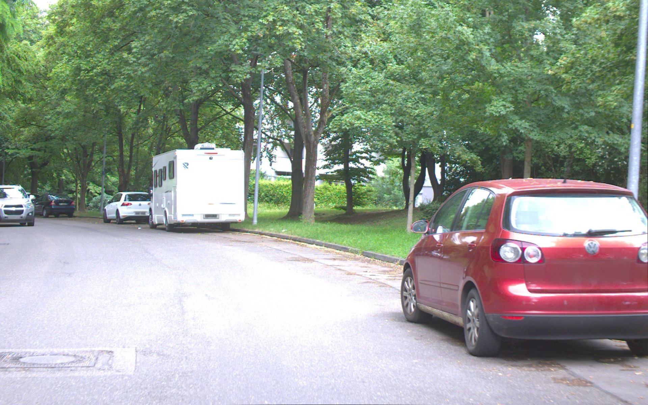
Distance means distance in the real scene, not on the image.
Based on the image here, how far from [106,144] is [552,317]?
211 feet

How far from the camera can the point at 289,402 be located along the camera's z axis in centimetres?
789

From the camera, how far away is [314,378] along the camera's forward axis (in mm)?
8820

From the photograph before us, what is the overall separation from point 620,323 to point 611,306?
169mm

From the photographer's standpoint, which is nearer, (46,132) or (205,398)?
(205,398)

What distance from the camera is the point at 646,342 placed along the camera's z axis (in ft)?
32.3

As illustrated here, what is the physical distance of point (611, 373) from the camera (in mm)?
9320

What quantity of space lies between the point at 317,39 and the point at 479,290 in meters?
25.2

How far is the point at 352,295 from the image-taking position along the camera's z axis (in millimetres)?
15895

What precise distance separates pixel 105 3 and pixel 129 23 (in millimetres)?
1200

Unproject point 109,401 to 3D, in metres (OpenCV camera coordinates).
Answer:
(-1.43, 1.36, 7.78)

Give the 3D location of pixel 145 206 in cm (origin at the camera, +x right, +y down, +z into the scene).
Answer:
(-785, 35, 5164)

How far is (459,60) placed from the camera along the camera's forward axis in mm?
22777

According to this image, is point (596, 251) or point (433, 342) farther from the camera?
point (433, 342)

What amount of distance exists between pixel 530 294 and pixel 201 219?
96.4 feet

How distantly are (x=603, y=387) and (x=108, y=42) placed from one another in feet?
136

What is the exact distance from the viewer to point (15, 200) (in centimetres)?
4715

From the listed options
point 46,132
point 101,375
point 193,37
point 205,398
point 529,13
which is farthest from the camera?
point 46,132

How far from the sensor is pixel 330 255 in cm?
2505

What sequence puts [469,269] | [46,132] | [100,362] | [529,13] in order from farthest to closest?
[46,132] > [529,13] > [469,269] > [100,362]

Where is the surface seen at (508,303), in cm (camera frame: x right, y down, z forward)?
(155, 87, 960)

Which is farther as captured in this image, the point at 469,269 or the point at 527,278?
the point at 469,269

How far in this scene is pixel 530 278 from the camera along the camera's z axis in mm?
9601
